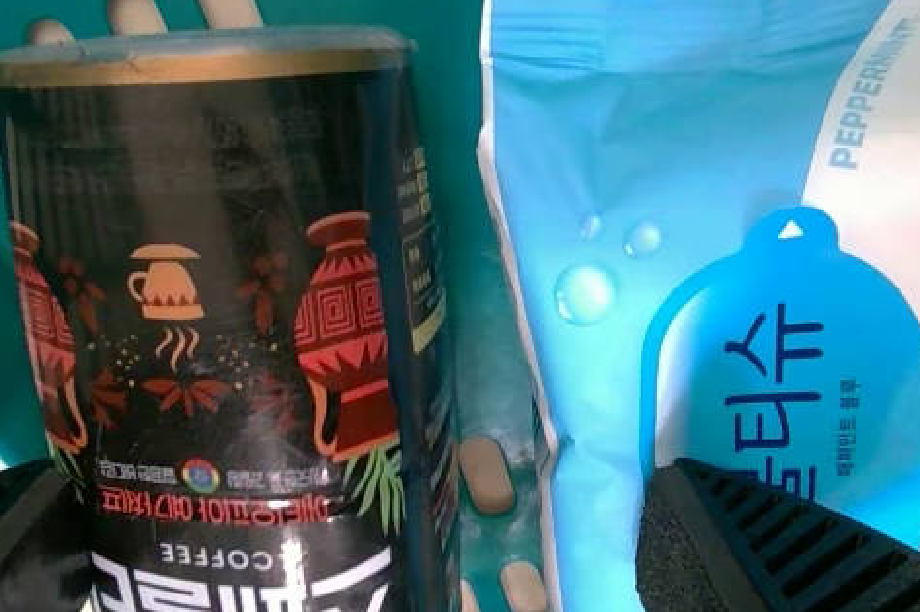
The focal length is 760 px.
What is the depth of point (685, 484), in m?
0.110
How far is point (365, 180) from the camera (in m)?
0.100
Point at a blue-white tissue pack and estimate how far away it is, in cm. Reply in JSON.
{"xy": [729, 332], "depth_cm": 10.9}
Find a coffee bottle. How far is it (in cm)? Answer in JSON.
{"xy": [240, 410], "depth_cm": 10.2}
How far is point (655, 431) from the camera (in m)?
0.116
